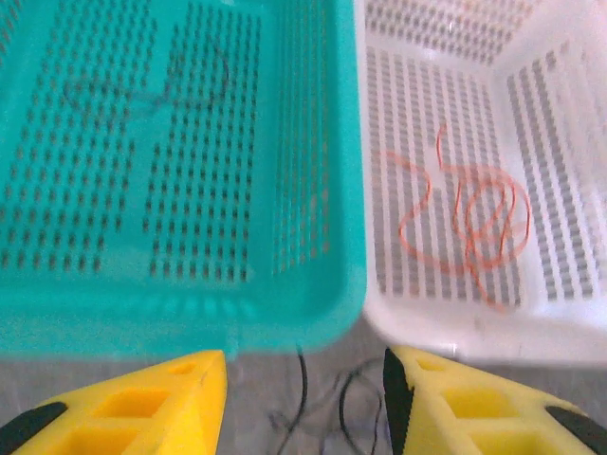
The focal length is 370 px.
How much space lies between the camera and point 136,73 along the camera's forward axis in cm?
30.1

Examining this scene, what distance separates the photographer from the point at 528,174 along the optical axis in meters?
0.375

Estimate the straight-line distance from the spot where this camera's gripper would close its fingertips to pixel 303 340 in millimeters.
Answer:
76

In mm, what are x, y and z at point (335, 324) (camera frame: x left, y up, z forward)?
(-17, -45, 174)

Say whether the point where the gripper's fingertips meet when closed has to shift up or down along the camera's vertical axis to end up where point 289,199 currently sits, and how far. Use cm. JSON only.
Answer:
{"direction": "up", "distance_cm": 5.5}

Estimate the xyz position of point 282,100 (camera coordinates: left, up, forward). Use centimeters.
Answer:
(1.4, 10.6, 30.6)

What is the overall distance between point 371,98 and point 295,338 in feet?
0.904

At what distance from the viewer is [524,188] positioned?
37.5 centimetres

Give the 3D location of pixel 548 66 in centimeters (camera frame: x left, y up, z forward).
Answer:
(-25.4, 16.4, 37.6)

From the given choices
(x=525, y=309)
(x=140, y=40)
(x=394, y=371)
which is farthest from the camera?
(x=525, y=309)

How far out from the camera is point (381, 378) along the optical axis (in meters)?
0.287

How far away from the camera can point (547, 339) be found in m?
0.212

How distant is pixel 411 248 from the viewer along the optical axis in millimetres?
324

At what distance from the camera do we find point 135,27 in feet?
1.031

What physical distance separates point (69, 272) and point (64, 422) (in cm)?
21.5

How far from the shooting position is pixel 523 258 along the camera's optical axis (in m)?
0.356

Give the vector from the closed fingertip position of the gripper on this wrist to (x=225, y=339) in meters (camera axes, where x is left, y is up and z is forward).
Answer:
(0.033, -0.013, 0.065)

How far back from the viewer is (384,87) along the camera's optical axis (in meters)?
0.374

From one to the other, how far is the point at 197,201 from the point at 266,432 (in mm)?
171

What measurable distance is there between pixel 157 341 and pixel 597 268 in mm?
344

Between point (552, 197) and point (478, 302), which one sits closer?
point (478, 302)

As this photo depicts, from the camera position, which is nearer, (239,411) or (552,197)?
(239,411)

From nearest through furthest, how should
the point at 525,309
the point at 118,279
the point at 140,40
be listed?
1. the point at 118,279
2. the point at 140,40
3. the point at 525,309

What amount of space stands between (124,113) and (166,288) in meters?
0.142

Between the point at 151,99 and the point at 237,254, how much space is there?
0.475ft

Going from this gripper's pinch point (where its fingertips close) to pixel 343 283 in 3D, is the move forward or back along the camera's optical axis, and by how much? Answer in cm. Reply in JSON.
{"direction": "forward", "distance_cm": 8.8}

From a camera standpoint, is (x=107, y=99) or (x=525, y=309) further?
(x=525, y=309)
